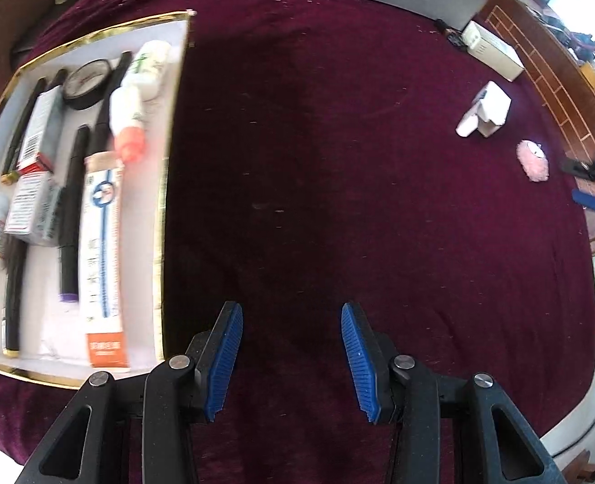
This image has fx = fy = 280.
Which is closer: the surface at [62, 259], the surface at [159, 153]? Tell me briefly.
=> It's the surface at [62, 259].
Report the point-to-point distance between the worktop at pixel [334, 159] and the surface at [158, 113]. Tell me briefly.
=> roughly 14.8 cm
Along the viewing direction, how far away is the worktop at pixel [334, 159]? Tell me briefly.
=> Estimated at 20.2 cm.
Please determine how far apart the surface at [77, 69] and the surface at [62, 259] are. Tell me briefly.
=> approx 22.9 cm
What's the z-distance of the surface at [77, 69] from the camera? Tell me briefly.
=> The depth is 19.2 cm.
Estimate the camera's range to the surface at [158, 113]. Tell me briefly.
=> That's 18.9 cm.
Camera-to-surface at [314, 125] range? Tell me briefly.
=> Somewhere near 20.9 cm.
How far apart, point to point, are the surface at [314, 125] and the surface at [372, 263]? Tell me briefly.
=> Approximately 11.6 cm.
